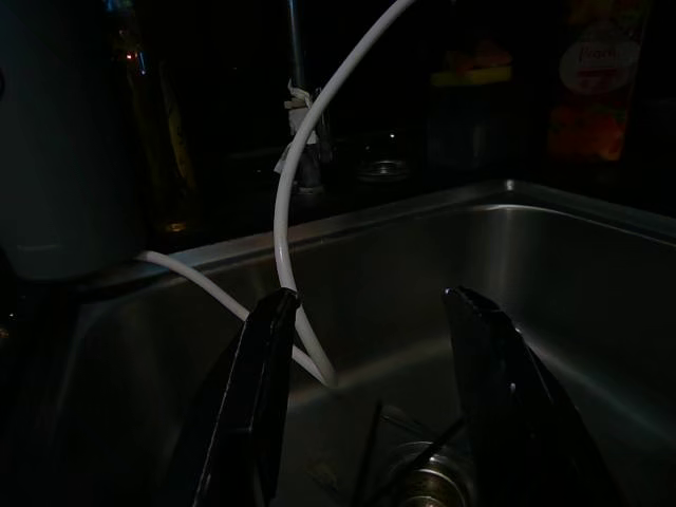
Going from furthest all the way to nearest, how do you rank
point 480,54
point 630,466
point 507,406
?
point 480,54 > point 630,466 > point 507,406

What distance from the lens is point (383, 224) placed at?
1.544ft

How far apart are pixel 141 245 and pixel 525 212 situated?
0.413 m

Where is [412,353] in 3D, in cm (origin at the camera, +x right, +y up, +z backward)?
(8.6, -12.1, -52.6)

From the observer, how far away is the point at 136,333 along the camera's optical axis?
0.374 metres

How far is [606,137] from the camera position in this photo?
1.652 feet

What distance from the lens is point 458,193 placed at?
1.687 feet

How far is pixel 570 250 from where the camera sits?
472mm

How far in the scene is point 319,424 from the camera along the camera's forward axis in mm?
464

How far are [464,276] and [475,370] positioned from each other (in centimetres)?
45.5

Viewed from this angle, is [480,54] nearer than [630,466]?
No

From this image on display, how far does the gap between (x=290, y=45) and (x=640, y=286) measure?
41.4 centimetres

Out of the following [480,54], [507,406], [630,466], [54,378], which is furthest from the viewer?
[480,54]

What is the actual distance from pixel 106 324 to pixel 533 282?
1.497ft

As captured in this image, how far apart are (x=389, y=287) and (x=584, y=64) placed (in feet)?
1.108

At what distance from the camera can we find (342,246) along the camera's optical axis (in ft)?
1.482

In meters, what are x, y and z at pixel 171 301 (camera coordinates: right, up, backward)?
(-0.156, -0.043, -0.396)

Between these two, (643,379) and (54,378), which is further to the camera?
(643,379)

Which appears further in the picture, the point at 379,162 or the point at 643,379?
the point at 379,162

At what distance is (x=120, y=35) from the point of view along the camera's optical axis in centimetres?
35.4

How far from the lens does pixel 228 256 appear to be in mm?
419

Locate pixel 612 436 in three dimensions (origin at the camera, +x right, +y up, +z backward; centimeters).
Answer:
(26.5, -17.8, -41.9)

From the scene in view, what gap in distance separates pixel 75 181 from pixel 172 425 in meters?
0.232
